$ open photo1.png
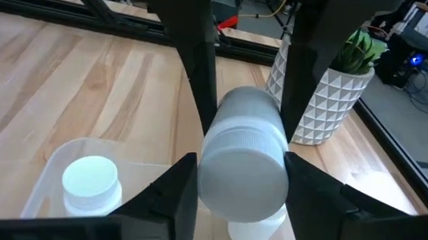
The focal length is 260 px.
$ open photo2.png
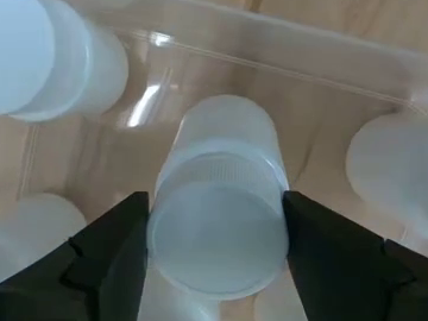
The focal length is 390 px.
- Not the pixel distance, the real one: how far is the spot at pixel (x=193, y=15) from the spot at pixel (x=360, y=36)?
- 7.2 centimetres
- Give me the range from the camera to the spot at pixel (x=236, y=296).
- 10.3 centimetres
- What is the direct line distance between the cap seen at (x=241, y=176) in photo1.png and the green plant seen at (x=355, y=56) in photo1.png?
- 28.3 centimetres
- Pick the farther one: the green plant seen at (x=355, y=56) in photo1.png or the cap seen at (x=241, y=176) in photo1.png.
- the green plant
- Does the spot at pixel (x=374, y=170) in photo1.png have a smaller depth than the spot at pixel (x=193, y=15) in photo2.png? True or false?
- false
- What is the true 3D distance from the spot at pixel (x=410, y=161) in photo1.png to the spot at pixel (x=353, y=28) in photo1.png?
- 39.0 centimetres
